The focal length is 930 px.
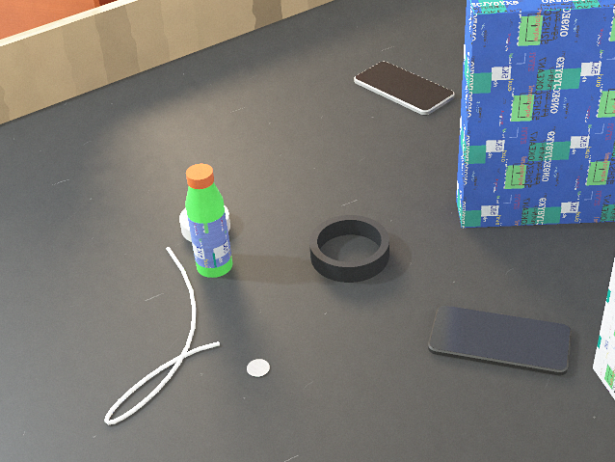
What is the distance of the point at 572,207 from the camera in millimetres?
1119

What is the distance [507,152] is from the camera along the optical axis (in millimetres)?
1067

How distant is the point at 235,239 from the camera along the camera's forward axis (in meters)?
1.15

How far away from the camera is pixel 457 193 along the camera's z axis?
116.7 centimetres

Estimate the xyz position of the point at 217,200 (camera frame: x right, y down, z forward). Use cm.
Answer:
(-10.1, -3.5, 104.0)

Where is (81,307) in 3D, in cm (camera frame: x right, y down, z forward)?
(-26.1, 8.8, 107.4)

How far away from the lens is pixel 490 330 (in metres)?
1.00

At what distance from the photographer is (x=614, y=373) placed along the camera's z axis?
0.92m

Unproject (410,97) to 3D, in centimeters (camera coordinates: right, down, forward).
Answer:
(15.0, -19.4, 135.8)

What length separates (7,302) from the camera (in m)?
1.09

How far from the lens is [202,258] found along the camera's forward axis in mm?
1083

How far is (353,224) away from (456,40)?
0.51 m

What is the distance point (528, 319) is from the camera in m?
1.01

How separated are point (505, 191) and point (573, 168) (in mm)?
81
